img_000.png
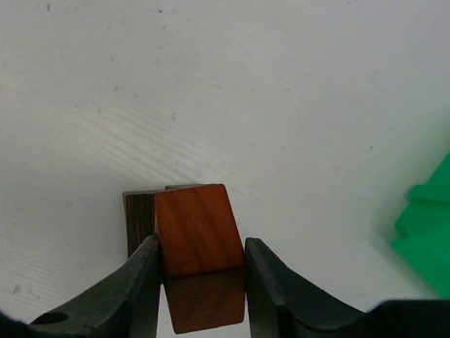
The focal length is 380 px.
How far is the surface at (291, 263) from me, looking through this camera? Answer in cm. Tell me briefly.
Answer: Close to 30.2 centimeters.
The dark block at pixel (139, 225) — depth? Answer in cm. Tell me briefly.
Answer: Looks like 23.6 centimeters.
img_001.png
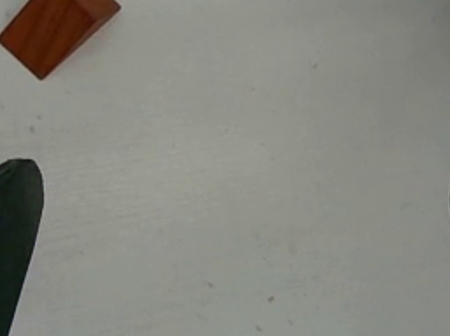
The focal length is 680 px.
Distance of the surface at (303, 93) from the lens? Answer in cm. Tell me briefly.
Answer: Depth: 39.6 centimeters.
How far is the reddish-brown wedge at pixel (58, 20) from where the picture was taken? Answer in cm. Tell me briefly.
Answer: Somewhere near 33.3 centimeters.
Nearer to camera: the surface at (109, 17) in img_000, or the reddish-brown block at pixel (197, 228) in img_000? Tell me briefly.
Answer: The reddish-brown block at pixel (197, 228) in img_000 is nearer.
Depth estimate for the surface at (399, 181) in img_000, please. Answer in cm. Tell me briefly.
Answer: 33.4 centimeters.
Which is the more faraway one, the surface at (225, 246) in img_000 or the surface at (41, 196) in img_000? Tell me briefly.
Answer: Farther: the surface at (41, 196) in img_000
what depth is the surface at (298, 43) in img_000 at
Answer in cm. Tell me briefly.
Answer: I'd estimate 30.5 centimeters.
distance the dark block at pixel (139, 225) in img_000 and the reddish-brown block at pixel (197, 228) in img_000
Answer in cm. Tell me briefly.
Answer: About 10.9 centimeters apart.
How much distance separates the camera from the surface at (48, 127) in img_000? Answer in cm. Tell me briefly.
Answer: I'd say 24.6 centimeters.
